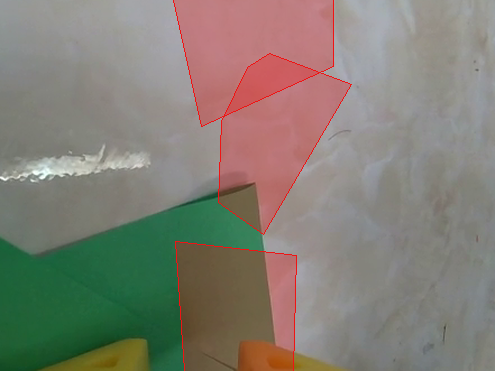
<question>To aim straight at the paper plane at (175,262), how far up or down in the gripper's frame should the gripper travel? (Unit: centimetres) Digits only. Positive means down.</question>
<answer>-1.6</answer>
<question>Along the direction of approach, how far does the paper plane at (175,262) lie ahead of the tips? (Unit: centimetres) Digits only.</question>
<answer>1.3</answer>
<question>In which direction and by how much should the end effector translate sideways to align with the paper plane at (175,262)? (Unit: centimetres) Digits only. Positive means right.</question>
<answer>-0.4</answer>
